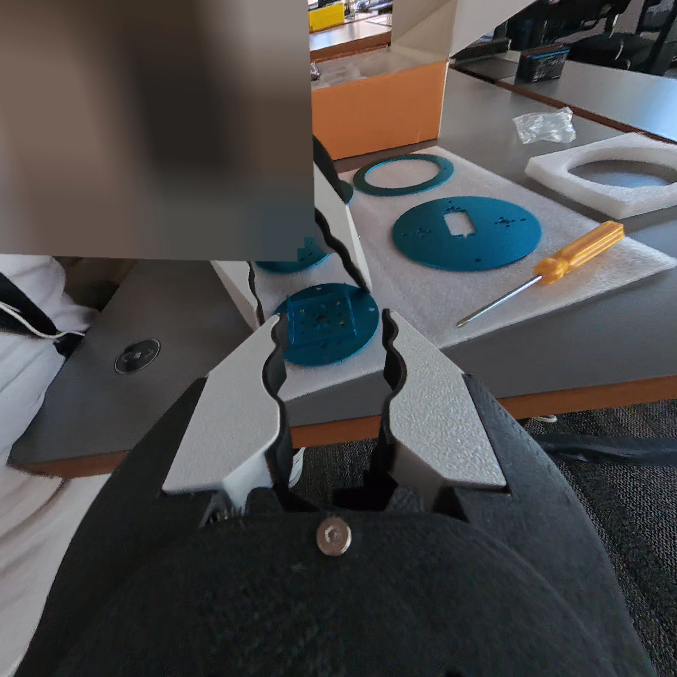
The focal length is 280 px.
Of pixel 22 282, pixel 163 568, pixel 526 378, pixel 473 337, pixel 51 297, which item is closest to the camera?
pixel 163 568

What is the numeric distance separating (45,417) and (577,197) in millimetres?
456

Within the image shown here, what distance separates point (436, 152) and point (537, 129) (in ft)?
0.375

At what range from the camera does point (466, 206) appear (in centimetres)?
27.3

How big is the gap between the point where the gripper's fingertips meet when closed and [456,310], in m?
0.091

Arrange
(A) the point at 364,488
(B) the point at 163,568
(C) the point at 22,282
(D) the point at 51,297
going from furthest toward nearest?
(A) the point at 364,488
(D) the point at 51,297
(C) the point at 22,282
(B) the point at 163,568

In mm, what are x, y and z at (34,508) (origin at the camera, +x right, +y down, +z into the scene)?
(-197, 110, 184)

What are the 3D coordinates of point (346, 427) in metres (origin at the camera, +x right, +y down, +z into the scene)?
(0.005, 0.051, 0.163)

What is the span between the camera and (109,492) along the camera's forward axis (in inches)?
2.39

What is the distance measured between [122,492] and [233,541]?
0.030 m

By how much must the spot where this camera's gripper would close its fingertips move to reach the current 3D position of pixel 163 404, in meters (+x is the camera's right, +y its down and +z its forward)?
(-0.112, 0.056, 0.031)

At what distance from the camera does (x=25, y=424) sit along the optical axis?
0.626 ft

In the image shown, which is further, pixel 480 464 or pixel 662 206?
pixel 662 206

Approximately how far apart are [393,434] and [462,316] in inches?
5.53

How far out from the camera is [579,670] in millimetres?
37

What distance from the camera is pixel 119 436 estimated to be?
0.569 feet

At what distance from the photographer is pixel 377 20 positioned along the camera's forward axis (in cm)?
168.4

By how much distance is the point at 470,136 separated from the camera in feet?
1.315

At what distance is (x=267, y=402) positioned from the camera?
0.083 m

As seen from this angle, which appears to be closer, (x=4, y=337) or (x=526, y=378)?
(x=526, y=378)

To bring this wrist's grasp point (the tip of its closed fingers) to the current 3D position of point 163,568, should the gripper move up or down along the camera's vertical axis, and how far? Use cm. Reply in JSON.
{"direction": "down", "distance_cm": 5.1}

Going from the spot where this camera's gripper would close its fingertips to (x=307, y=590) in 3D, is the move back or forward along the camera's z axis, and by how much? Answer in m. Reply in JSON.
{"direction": "back", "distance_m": 0.109}

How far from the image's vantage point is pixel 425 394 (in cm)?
8.6

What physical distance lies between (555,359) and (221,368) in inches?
6.85

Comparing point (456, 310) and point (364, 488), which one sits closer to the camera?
point (456, 310)

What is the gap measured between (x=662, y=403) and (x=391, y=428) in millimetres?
1145

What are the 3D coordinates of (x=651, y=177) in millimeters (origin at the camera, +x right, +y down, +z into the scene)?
(288, -148, 262)
